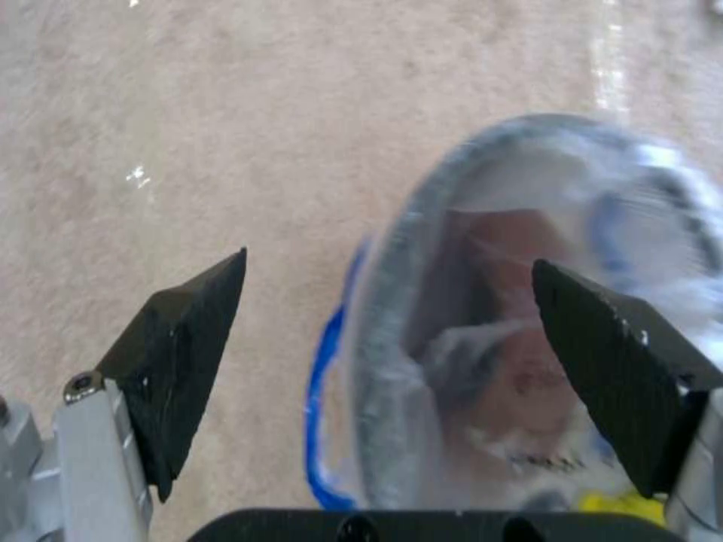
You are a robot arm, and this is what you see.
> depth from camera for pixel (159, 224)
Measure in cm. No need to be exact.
43
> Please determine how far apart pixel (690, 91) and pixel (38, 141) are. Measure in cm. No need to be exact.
85
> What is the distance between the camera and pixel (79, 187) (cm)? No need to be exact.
42
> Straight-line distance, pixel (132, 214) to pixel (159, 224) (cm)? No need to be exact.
3
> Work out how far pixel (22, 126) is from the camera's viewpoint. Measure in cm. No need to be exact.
41
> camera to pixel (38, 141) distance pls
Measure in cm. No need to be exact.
42
